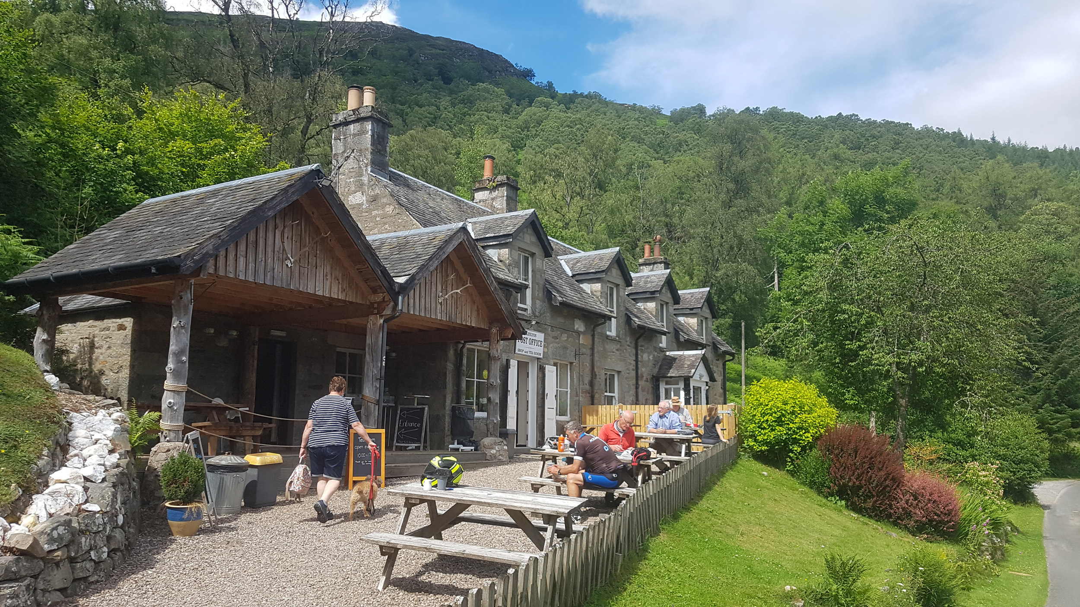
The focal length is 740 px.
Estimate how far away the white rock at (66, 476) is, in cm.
653.5
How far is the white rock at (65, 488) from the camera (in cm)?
628.1
